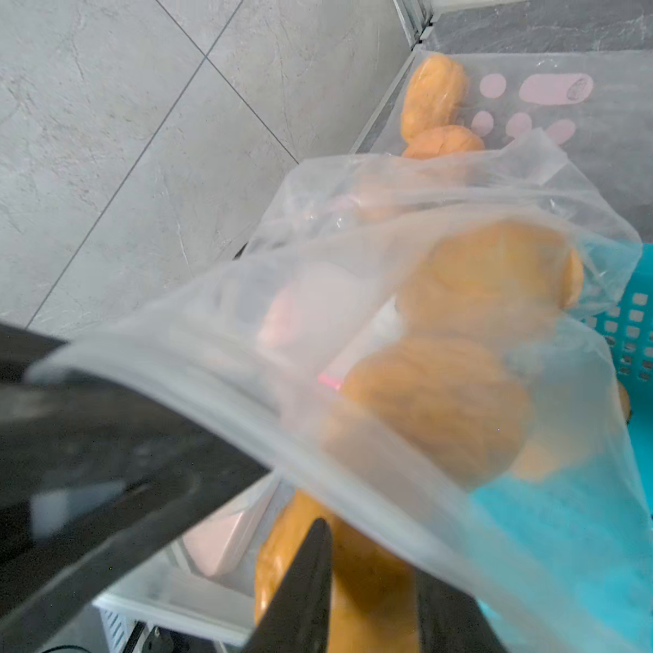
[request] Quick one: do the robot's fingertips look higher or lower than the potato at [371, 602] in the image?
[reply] higher
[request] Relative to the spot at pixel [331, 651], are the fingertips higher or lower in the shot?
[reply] higher
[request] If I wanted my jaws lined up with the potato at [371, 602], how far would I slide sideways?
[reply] left: 2 mm
